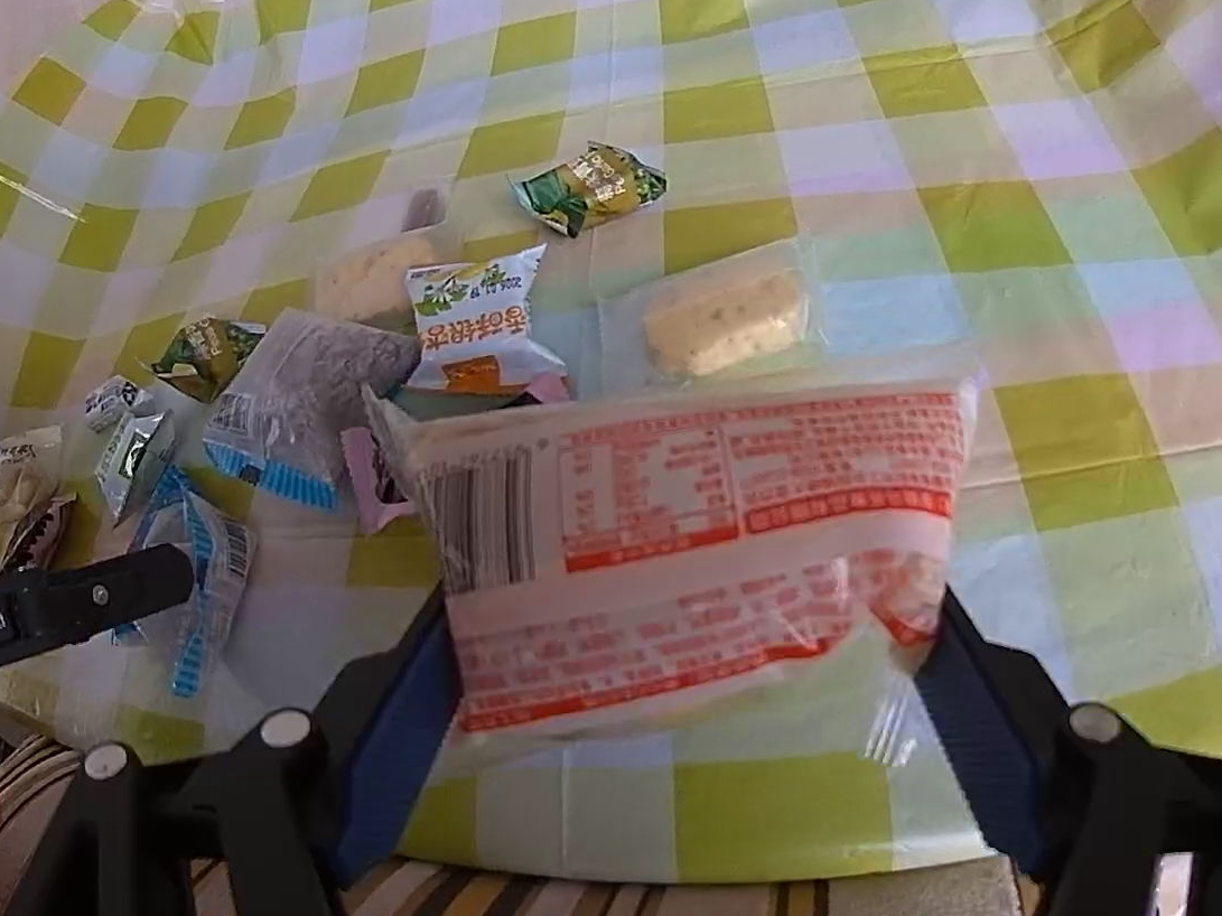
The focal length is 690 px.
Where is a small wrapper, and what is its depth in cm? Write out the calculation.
Pixel: (597, 187)
Edge pixels: (536, 215), (641, 163)
Size in the image = √((641 − 536)² + (215 − 163)²) = 117 px
Physical size ≈ 5.1 cm
Distance from the camera = focal length × physical size ÷ size in the image = 690 × 5.1 ÷ 117 = 30.1 cm
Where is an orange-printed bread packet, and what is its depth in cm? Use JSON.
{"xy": [473, 314], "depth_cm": 23.7}
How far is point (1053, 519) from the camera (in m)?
0.19
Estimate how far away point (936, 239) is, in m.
0.27
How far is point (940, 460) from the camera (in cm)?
10.1
